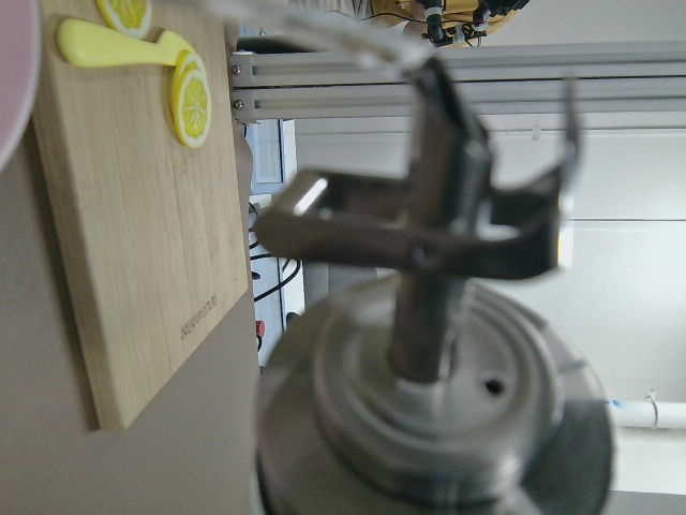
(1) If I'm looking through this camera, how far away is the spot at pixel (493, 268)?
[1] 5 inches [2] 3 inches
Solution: [1] 5 inches
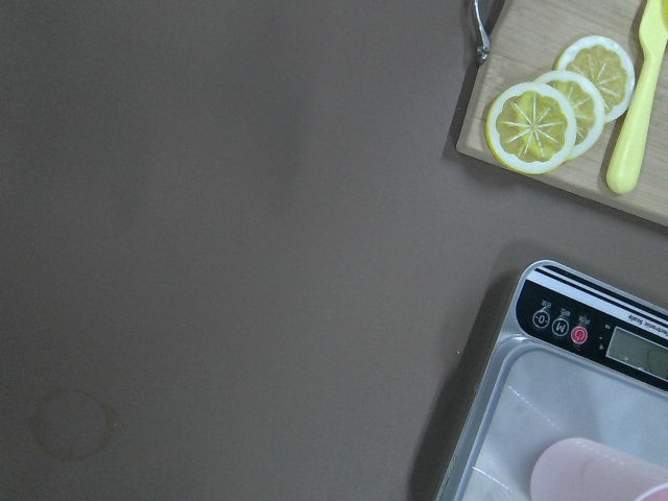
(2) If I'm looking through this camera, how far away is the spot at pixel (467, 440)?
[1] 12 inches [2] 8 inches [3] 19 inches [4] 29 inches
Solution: [1] 12 inches
